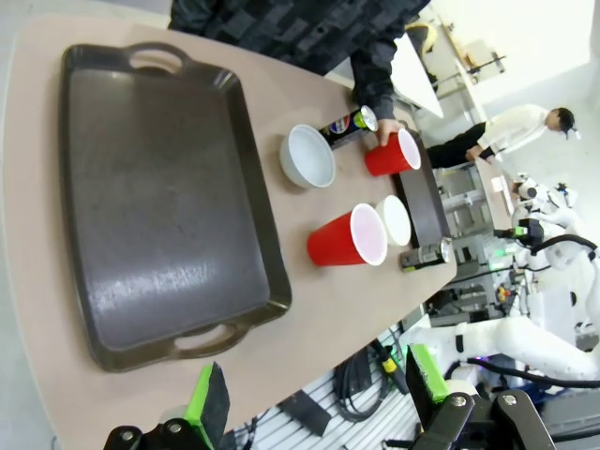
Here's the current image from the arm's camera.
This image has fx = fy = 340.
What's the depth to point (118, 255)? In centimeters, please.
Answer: 33.5
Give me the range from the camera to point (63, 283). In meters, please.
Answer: 0.283
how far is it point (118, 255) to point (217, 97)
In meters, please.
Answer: 0.289
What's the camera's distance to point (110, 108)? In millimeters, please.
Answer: 357
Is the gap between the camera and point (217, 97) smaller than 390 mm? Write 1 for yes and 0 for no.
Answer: 0
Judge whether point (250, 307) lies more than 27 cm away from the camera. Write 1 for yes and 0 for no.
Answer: 1
